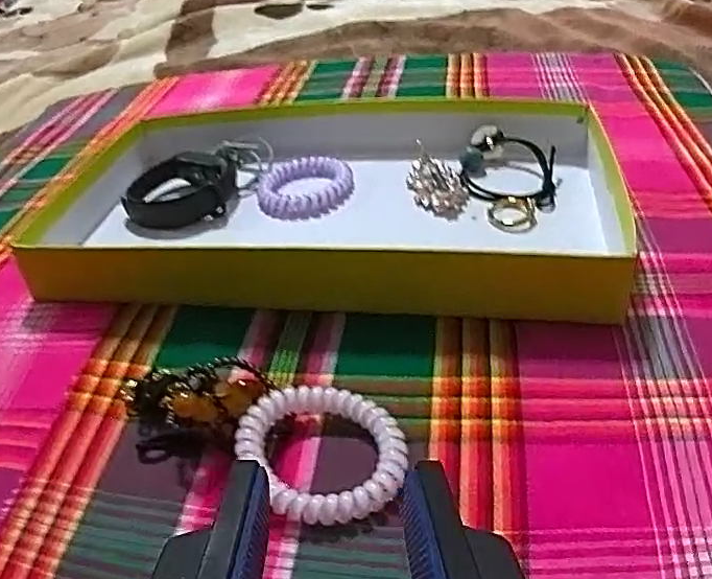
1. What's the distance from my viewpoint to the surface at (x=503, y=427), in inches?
8.1
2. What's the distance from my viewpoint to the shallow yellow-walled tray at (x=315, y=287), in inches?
10.1
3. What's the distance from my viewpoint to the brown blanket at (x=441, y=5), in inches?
33.2
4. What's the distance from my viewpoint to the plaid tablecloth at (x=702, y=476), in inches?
7.0
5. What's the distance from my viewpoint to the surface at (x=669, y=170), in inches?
13.0
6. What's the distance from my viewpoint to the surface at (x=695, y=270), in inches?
10.2
